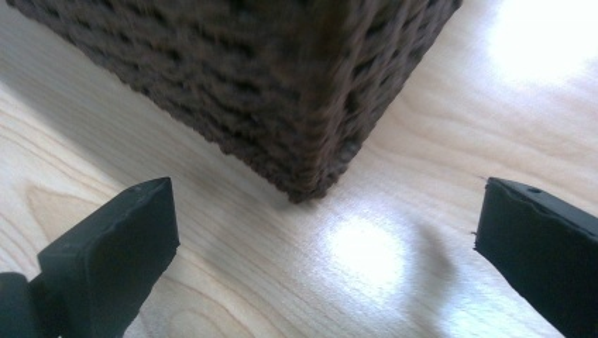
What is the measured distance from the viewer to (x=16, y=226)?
110 millimetres

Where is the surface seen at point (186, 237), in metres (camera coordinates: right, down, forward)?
(-0.040, 0.025, 0.110)

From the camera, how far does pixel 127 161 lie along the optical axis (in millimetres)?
123

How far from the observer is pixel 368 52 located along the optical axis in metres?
0.066

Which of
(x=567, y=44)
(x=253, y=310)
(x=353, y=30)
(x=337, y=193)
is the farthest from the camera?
(x=567, y=44)

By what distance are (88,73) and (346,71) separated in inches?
5.36

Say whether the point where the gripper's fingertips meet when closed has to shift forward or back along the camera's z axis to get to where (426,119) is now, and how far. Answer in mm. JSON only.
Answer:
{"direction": "forward", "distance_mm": 24}

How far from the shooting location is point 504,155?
129 millimetres

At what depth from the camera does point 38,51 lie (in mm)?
146

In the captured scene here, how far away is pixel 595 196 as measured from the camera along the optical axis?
0.122m

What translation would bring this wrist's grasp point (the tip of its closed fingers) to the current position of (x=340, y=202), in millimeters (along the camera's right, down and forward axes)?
(8, 6, 7)

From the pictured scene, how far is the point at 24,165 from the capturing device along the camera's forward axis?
120mm

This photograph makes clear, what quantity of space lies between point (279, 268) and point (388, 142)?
6.8cm

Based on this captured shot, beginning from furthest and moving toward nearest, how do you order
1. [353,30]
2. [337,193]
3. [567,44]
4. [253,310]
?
1. [567,44]
2. [337,193]
3. [253,310]
4. [353,30]

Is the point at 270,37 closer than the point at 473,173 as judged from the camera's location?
Yes

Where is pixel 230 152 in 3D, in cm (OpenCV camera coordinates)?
(-2.7, -0.6, 12.1)

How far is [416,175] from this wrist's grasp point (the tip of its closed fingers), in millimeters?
41

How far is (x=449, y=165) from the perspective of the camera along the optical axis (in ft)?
0.416

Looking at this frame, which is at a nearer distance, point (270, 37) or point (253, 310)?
point (270, 37)

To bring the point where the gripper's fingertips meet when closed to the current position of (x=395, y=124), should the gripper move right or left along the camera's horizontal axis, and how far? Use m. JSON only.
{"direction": "right", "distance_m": 0.034}

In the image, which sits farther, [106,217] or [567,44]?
[567,44]

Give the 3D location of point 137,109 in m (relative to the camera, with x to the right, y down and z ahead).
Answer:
(-0.070, -0.026, 0.134)

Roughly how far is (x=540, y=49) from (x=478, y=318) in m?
0.136

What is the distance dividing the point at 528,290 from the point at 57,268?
98 mm

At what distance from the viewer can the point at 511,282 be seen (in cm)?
7.6

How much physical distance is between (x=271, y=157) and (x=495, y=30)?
0.146 metres

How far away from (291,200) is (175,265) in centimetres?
4.6
